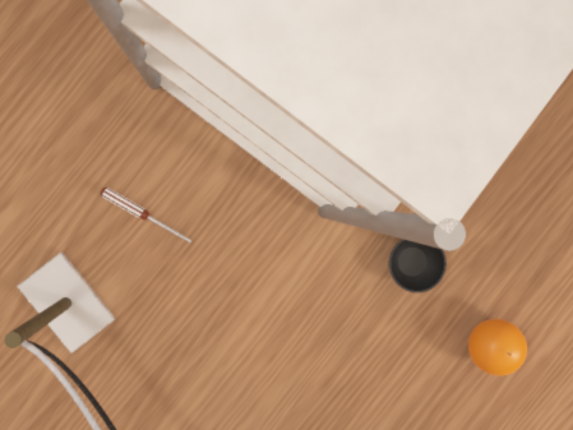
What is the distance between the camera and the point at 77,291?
95.8cm

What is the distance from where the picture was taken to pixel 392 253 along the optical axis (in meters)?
0.981

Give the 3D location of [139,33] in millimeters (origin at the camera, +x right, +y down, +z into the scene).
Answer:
(-134, -165, 602)

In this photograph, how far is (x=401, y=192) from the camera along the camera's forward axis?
0.446 m

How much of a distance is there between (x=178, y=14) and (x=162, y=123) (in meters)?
0.559

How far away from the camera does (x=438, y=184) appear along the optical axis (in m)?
0.448

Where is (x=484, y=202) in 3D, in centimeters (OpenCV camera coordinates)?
(29.9, -2.0, 102.4)

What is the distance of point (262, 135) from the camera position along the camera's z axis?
79.4 cm

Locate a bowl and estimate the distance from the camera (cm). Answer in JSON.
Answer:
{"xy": [416, 266], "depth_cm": 101.4}

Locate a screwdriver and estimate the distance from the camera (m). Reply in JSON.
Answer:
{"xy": [135, 209], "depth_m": 0.962}

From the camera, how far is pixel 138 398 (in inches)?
38.83

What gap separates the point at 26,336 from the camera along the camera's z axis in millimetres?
737

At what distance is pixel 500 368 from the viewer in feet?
3.161
